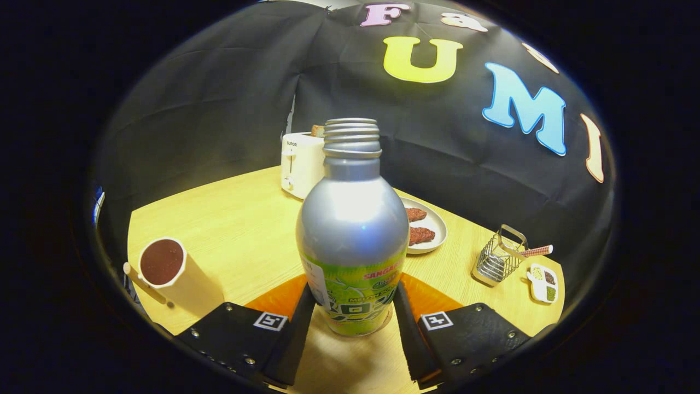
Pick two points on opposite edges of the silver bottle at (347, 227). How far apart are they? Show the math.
Real size ≈ 5.6 cm
Edge pixels: (296, 227), (408, 227)
Apparent size = 408 − 296 = 112 px
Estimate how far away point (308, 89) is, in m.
0.76
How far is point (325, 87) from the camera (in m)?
0.69
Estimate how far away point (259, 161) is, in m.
0.89
